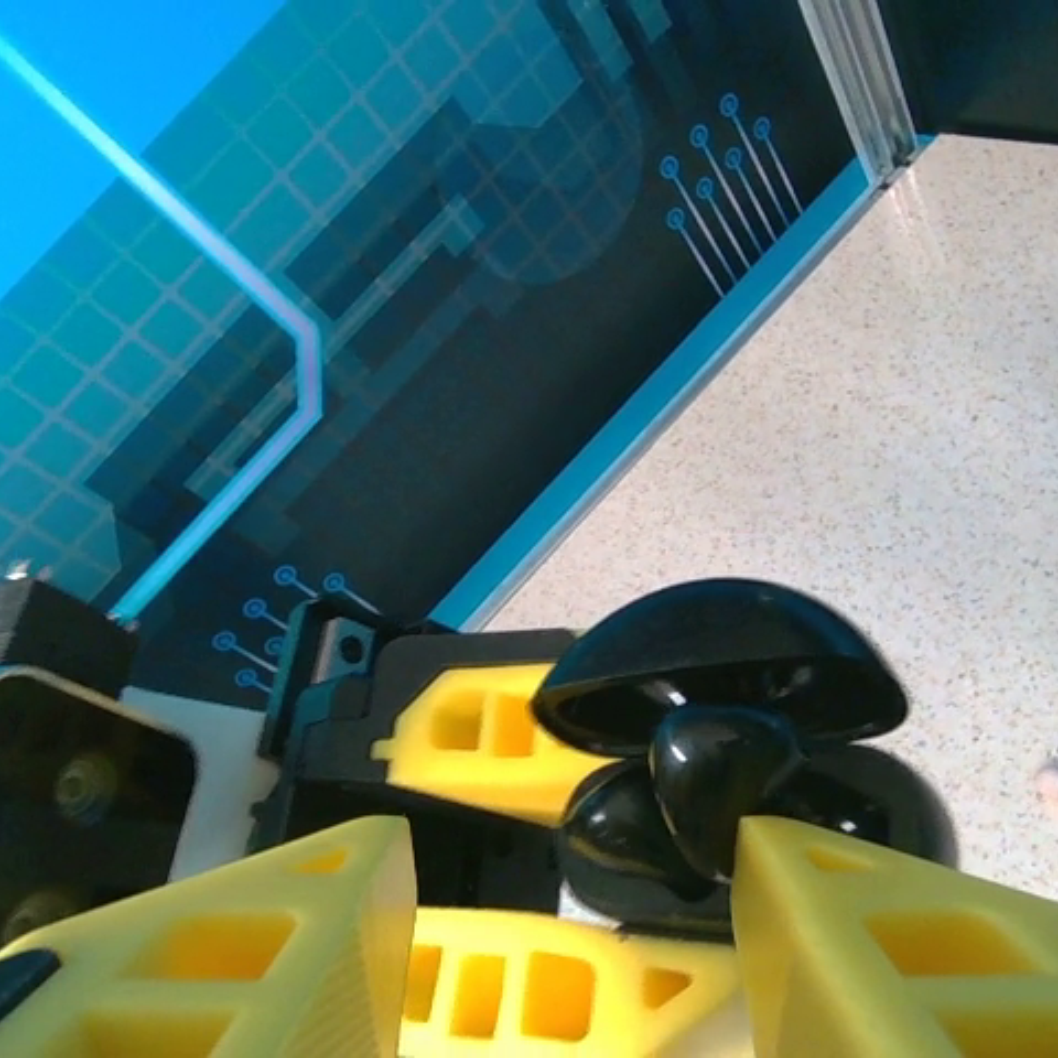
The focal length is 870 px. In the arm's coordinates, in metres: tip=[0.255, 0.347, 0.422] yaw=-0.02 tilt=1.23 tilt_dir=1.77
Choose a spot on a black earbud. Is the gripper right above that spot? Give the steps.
Black earbud: pixel (721, 770)
Where the gripper would land: (646, 902)
Offset right in the image ~ 0.018 m
Offset up in the image ~ 0.005 m
Image right, in the arm's axes = (cos(yaw), sin(yaw)) = (cos(-0.02), sin(-0.02)) = (1.000, -0.020)
Image up, in the arm's axes = (-sin(yaw), cos(yaw)) = (0.020, 1.000)
Move = offset right * image right + offset up * image up = 0.018 * (1.000, -0.020) + 0.005 * (0.020, 1.000) = (0.018, 0.005) m
Goal = tip + move = (0.255, 0.347) + (0.018, 0.005) = (0.273, 0.352) m
Length of the move = sqrt(0.018**2 + 0.005**2) = 0.019 m
Lined up (within 0.02 m)? 0.019 < 0.02, so yes
